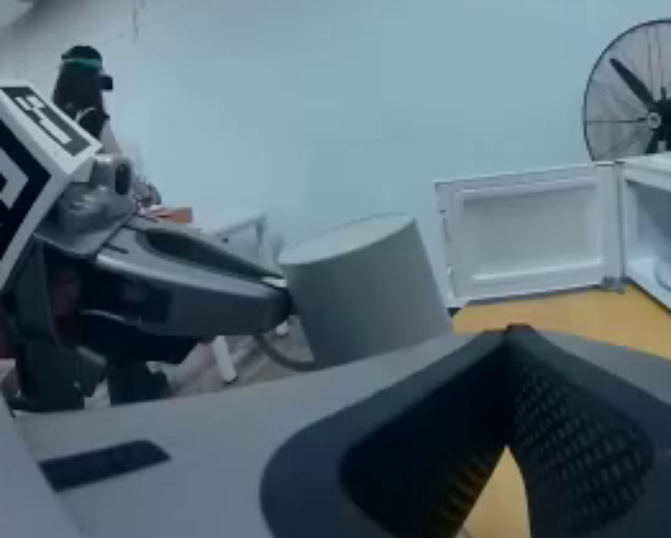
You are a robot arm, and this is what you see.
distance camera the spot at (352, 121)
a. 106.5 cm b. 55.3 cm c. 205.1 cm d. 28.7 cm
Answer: c
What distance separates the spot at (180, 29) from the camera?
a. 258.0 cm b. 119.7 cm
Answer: a
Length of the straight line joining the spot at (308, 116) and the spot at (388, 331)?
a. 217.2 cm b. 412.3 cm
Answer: a
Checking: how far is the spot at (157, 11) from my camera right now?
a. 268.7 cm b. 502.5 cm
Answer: a
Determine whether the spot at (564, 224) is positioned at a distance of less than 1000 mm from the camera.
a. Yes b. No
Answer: a
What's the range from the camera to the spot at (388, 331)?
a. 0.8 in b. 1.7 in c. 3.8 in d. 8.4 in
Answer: d
